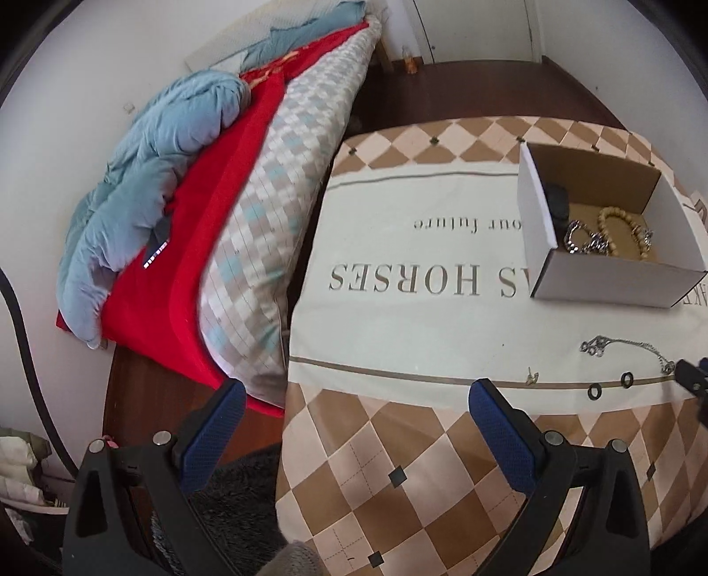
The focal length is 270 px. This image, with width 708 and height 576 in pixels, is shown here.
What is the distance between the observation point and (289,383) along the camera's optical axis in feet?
0.79

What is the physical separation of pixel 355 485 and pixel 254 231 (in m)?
0.32

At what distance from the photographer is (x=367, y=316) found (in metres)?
0.24

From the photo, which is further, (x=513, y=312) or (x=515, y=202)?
(x=515, y=202)

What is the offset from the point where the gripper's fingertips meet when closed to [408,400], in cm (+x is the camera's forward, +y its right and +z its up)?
(6.7, 4.0, -4.2)

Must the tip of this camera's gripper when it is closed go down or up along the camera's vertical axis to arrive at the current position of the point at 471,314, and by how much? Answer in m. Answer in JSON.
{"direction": "up", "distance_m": 0.024}

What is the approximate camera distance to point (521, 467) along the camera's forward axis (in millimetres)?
60

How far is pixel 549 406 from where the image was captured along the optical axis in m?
0.15

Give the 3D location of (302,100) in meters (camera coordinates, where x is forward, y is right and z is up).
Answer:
(0.491, -0.122, 0.459)

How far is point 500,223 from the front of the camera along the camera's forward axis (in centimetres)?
23.0

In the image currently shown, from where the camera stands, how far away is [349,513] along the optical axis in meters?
0.17

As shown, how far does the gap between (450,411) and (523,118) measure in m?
0.40

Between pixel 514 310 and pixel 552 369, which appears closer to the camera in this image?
pixel 552 369

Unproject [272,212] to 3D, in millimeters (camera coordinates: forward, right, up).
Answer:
(356, -118, 124)

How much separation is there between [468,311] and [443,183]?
6.04 inches

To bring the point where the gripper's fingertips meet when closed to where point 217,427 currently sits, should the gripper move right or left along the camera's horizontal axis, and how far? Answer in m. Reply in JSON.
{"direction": "left", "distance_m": 0.048}

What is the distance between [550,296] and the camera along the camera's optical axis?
18.0cm

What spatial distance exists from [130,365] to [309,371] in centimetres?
153.4

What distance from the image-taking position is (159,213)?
0.43 metres

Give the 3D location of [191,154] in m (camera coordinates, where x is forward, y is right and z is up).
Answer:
(0.516, -0.412, 0.366)

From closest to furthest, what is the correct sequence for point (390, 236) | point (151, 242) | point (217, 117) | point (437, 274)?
point (437, 274)
point (390, 236)
point (151, 242)
point (217, 117)

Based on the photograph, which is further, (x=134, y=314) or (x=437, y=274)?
(x=134, y=314)

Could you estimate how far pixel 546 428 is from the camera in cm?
14.8

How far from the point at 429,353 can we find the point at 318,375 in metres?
0.10

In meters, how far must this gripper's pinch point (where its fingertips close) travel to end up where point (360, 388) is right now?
0.09

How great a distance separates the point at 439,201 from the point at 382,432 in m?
0.23

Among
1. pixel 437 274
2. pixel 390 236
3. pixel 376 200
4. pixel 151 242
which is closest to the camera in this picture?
pixel 437 274
